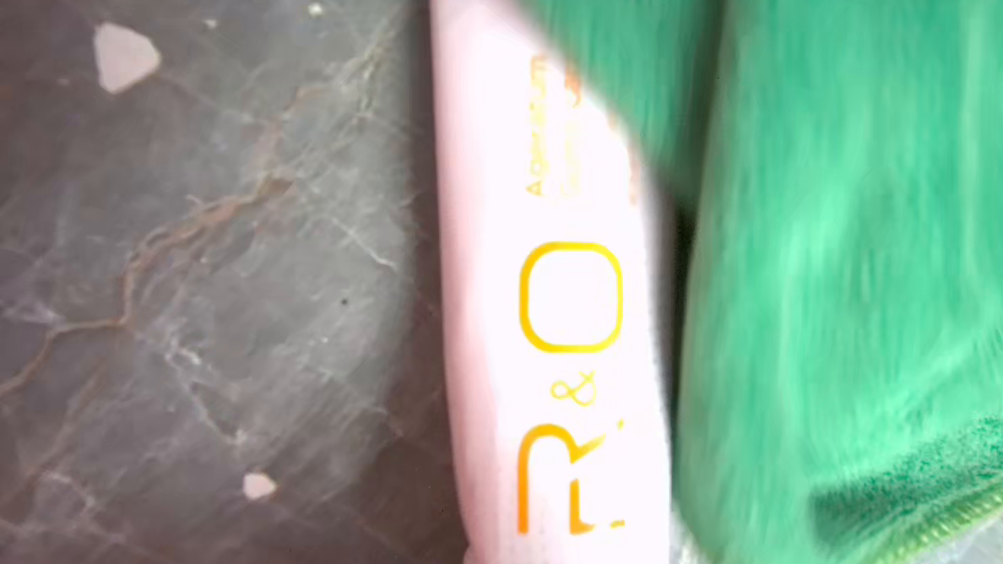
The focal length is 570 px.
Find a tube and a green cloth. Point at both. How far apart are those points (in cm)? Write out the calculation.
Tube: at (557, 247), depth ≈ 7.7 cm
Green cloth: at (940, 26), depth ≈ 8.6 cm
Gap in the image plane ≈ 6.6 cm
Depth gap = 8.6 − 7.7 = 0.9 cm
Total distance = √(gap in the image plane² + depth gap²) = √(6.6² + 0.9²) = 6.7 cm
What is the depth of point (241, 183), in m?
0.088
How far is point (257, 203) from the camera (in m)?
0.088
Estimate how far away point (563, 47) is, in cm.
7.7
